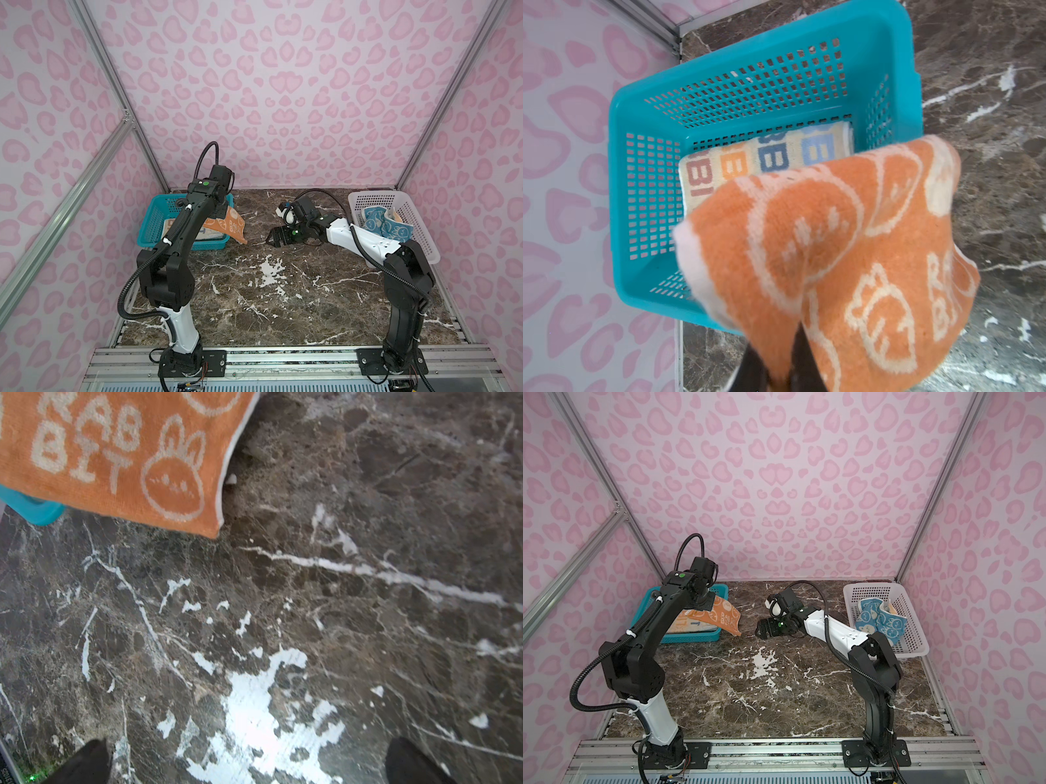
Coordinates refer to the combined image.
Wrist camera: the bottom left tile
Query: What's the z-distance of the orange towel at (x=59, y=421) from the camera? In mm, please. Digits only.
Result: 155
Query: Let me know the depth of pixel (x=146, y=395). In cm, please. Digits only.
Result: 17.8
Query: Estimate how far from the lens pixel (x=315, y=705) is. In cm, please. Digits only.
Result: 20.5
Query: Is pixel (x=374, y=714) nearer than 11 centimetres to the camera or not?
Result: No
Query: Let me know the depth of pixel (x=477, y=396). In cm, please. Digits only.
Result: 18.1
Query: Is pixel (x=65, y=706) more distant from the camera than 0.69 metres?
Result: No
